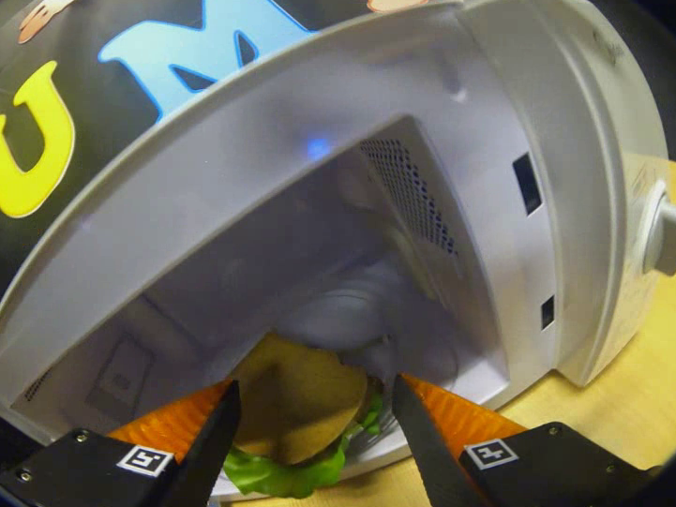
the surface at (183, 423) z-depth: 8.7 centimetres
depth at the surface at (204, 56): 39.1 centimetres
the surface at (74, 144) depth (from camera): 38.2 centimetres
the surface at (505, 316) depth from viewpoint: 11.6 centimetres
